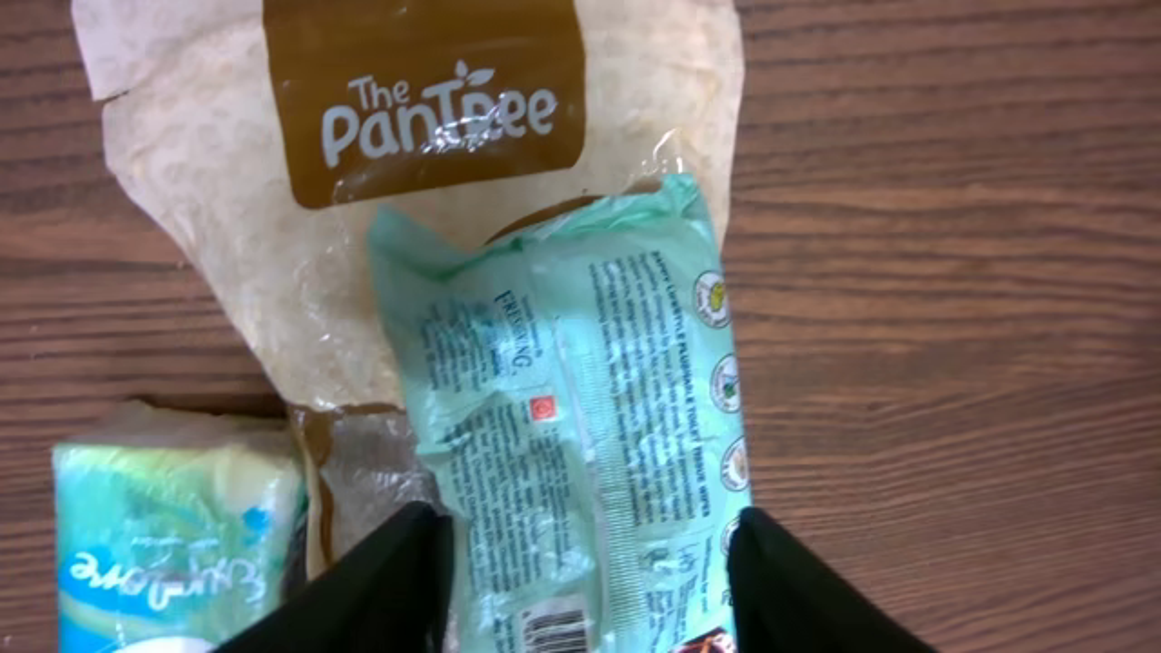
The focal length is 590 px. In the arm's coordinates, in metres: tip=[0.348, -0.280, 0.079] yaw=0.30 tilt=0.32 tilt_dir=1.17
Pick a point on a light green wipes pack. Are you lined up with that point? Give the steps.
Light green wipes pack: at (563, 336)
Going straight down, the gripper lands at: (544, 449)
Error right in the picture: about 0.004 m
Error up in the picture: about 0.025 m
Picture right, in the arm's axes = (cos(yaw), sin(yaw)) = (cos(0.30), sin(0.30)) = (0.955, 0.296)
Picture up, in the arm's axes = (-sin(yaw), cos(yaw)) = (-0.296, 0.955)
Move = error right * picture right + error up * picture up = 0.004 * (0.955, 0.296) + 0.025 * (-0.296, 0.955) = (-0.004, 0.025) m
Target = tip + move = (0.348, -0.280) + (-0.004, 0.025) = (0.344, -0.255) m
Length of the move = sqrt((-0.004)^2 + 0.025^2) = 0.025 m
Lined up (within 0.02 m)? 0.025 >= 0.02, so no
